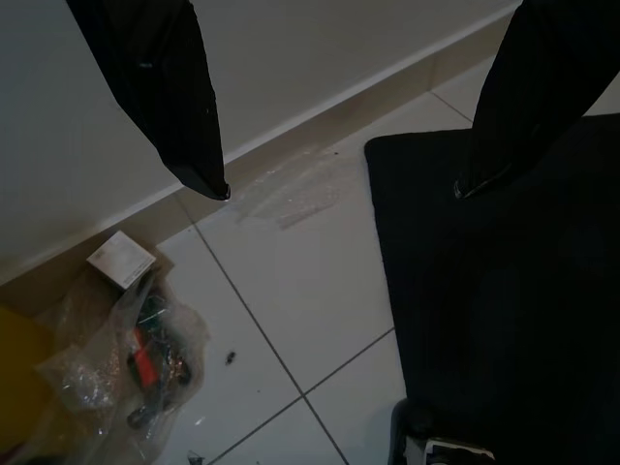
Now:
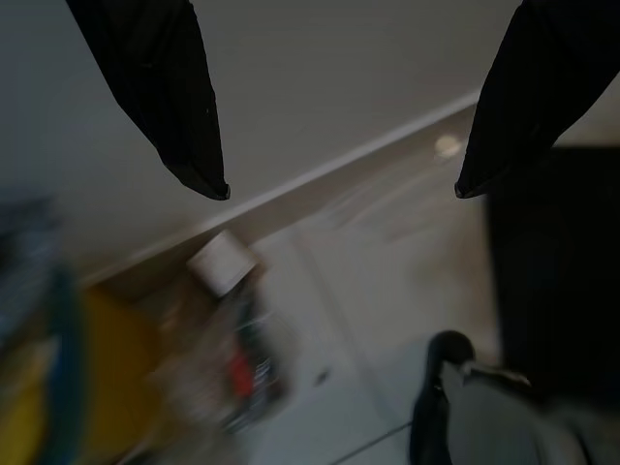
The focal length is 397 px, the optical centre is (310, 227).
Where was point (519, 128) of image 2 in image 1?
on the gripper
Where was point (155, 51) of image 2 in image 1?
on the gripper
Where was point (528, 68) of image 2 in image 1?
on the gripper
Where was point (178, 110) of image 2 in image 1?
on the gripper
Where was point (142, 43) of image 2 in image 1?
on the gripper
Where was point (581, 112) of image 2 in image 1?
on the gripper
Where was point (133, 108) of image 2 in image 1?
on the gripper
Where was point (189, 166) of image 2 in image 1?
on the gripper
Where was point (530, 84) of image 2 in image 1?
on the gripper
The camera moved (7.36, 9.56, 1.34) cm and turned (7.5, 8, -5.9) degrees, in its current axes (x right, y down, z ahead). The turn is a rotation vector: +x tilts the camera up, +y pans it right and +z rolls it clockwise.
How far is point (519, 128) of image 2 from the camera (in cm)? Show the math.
Match in image 1: it moves with the camera, so can't triangulate
Depth ≈ 8.2 cm
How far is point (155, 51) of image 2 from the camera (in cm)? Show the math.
Match in image 1: it moves with the camera, so can't triangulate
Depth ≈ 6.7 cm
